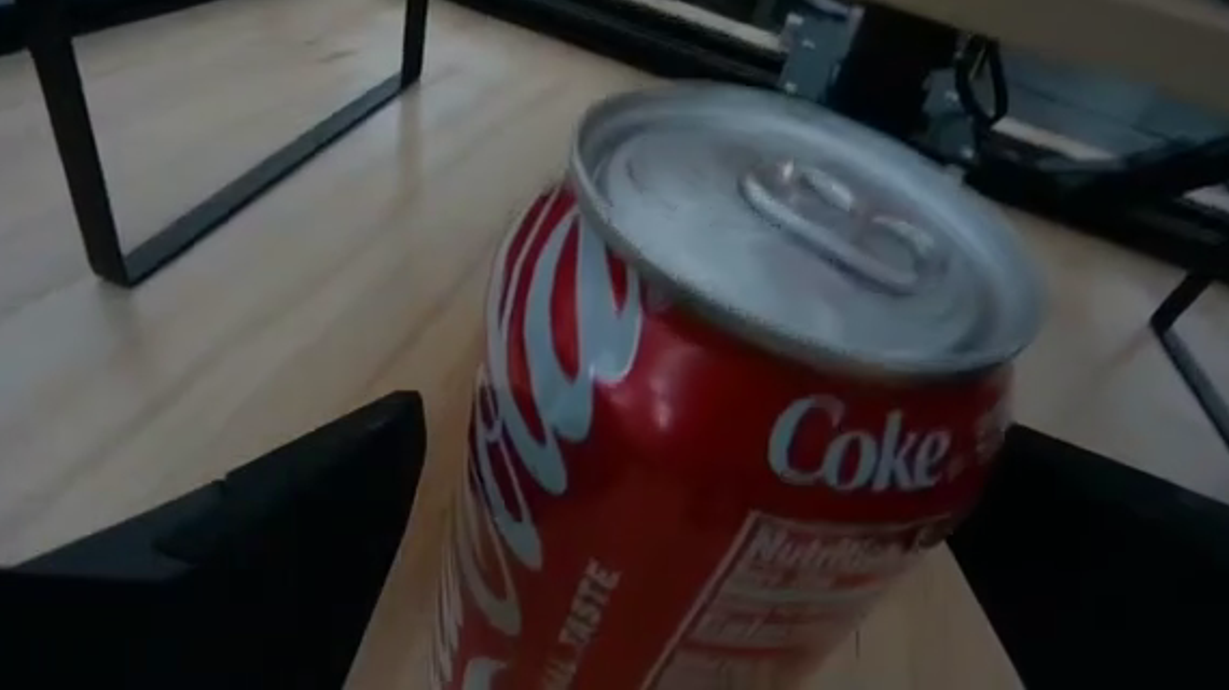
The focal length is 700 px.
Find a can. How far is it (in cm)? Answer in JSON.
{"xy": [764, 305], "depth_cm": 6.6}
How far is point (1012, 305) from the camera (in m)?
0.076
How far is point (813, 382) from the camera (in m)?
0.066
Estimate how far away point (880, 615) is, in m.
0.179
